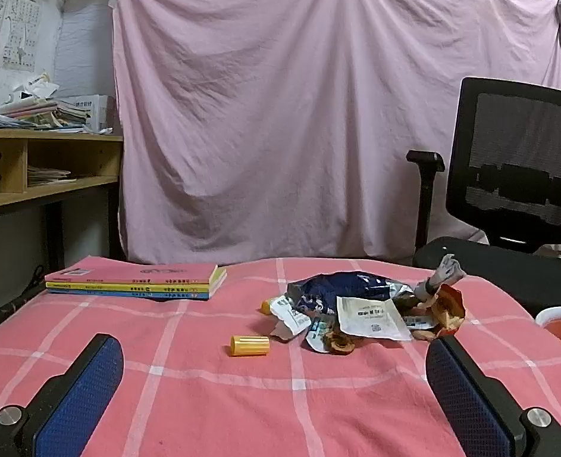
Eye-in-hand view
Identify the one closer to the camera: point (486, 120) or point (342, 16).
Point (486, 120).
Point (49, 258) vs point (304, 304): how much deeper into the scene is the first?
36.2 in.
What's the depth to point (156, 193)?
46.3 in.
